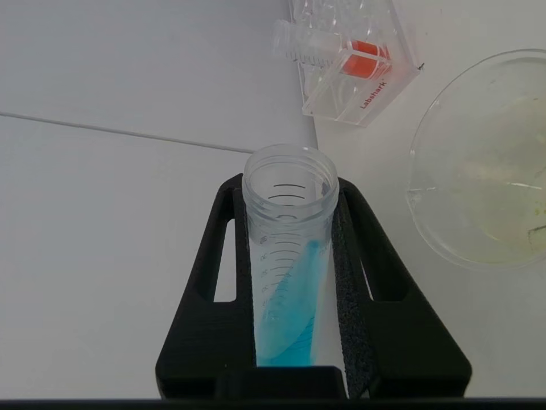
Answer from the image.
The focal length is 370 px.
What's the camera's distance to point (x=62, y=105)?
~37.7 cm
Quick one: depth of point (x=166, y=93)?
~43.5 cm
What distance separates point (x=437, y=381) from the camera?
~6.4 cm
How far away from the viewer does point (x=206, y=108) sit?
~44.9 cm
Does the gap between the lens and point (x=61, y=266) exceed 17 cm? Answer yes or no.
yes
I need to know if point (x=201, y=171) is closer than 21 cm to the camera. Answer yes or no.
no
